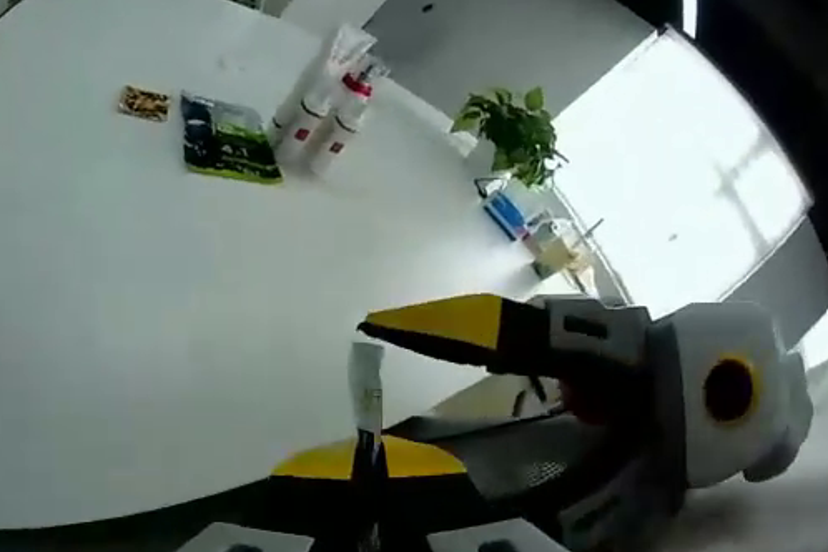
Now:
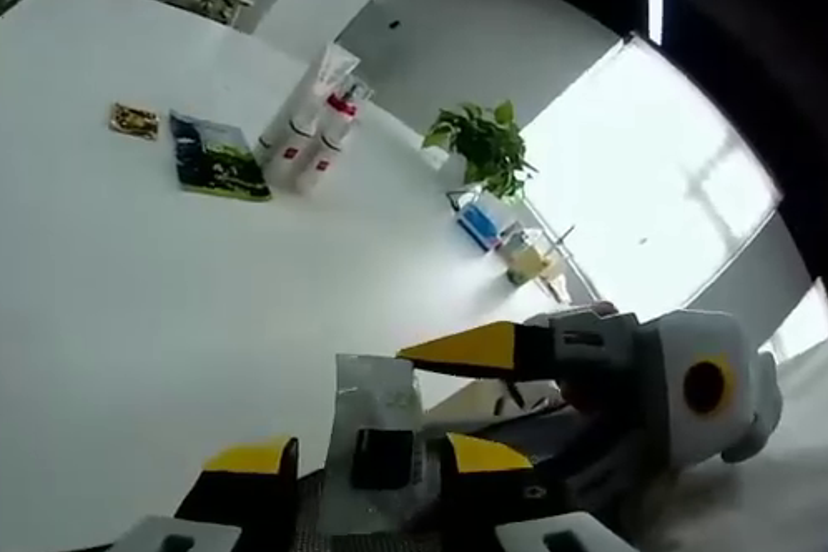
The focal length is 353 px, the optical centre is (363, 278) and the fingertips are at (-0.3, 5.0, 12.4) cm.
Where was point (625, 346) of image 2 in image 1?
[636, 342]
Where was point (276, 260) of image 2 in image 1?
[282, 243]
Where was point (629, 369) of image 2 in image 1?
[640, 370]
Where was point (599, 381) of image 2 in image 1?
[605, 384]
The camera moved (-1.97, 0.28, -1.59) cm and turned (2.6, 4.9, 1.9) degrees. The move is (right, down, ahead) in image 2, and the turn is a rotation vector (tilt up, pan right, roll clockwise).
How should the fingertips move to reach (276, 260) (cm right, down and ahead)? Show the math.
Same point in image 1: (282, 243)
Lens distortion: small
Corrected for the turn = (282, 243) rotated by (-2.6, -4.9, -1.9) degrees = (249, 262)
Shift in x = 249 - 276 = -27 px
Pixels from centre = 249 - 363 = -114 px
Depth = (focal length * move right - pixels from centre * move ahead) / shift = (353 * (-1.97) - (-114) * (-1.59)) / (-27) = (-695.41 - 181.26) / (-27) = -876.67 / (-27) = 32.5 cm
Right of the camera = (x - centre x) * depth / focal length = (276 - 363) * 32.5 / 353 = -8.0 cm
Down from the camera = (y - centre y) * depth / focal length = (260 - 278) * 32.5 / 353 = -1.7 cm
From the fingertips = (right, down, depth) - fingertips = (-8.0, -1.7, 32.5) - (-0.3, 5.0, 12.4) = (-7.7, -6.7, 20.1) cm
Between the fingers? no
